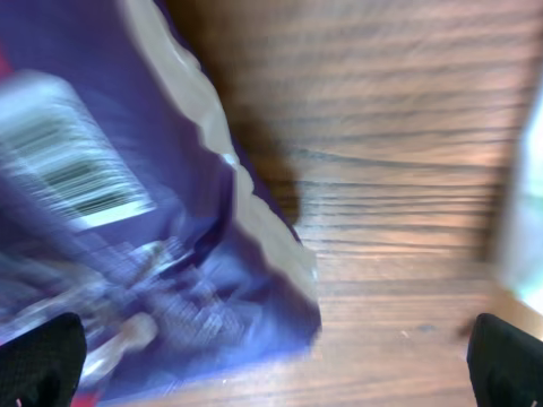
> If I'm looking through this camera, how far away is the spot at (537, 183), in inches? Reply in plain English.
Looking through the camera, the spot at (537, 183) is about 4.8 in away.
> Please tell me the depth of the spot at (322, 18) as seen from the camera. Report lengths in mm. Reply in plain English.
The spot at (322, 18) is at a depth of 110 mm.
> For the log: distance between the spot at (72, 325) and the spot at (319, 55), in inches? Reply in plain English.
The distance from the spot at (72, 325) to the spot at (319, 55) is 4.0 in.
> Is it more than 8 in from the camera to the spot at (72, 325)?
No.
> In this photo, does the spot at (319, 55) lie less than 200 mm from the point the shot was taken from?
Yes.
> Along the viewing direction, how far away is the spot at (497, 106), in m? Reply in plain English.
The range from the camera to the spot at (497, 106) is 0.129 m.
